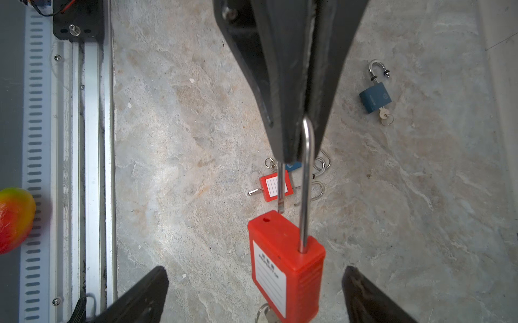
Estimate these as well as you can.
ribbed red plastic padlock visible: yes
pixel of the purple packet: can't see any purple packet
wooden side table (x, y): not found
